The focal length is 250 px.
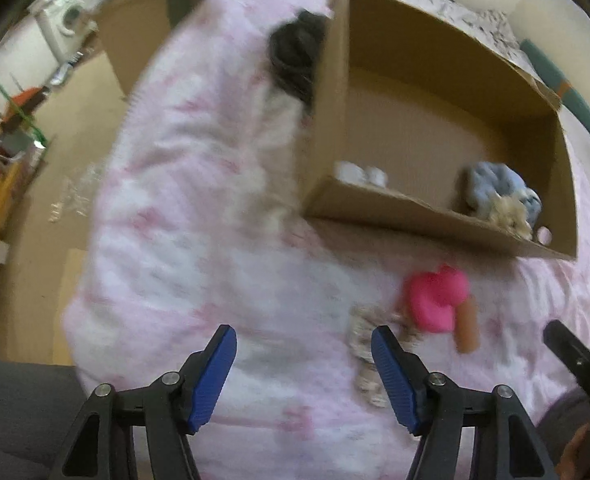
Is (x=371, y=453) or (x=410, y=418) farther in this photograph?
(x=371, y=453)

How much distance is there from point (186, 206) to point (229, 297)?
7.7 centimetres

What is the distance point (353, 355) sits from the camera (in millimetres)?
160

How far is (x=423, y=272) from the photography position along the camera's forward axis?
0.604ft

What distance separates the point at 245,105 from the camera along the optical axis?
0.752 feet

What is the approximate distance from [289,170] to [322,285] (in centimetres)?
9.8

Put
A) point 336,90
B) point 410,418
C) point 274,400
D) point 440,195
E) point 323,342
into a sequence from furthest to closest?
point 440,195, point 323,342, point 274,400, point 336,90, point 410,418

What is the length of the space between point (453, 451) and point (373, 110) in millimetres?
261

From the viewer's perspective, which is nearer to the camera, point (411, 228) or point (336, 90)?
point (336, 90)

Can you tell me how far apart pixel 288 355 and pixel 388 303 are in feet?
0.271

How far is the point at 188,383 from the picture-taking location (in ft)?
0.220

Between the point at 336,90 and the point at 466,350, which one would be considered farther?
the point at 466,350

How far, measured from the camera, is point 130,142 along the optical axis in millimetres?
222

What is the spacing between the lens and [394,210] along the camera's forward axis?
0.132m

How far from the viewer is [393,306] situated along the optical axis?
0.565 feet

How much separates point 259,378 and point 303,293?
0.064 m

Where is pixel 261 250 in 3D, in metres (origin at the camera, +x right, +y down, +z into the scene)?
(-0.023, 0.007, 0.171)

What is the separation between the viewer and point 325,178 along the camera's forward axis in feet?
0.363

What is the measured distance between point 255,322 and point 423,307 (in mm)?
117

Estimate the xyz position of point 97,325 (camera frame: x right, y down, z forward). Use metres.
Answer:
(-0.153, 0.060, 0.140)

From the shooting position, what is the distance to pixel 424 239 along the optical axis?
7.63 inches

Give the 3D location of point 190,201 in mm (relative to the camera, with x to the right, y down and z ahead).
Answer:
(-79, -30, 178)

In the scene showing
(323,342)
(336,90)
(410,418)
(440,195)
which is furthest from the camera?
(440,195)
